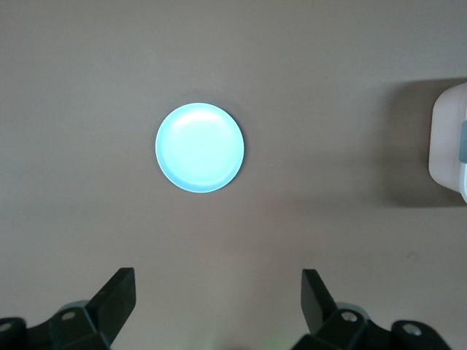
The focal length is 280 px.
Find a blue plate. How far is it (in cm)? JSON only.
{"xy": [200, 147], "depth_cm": 59.7}
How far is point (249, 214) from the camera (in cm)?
62.2
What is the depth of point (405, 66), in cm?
54.5
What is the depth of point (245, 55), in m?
0.56
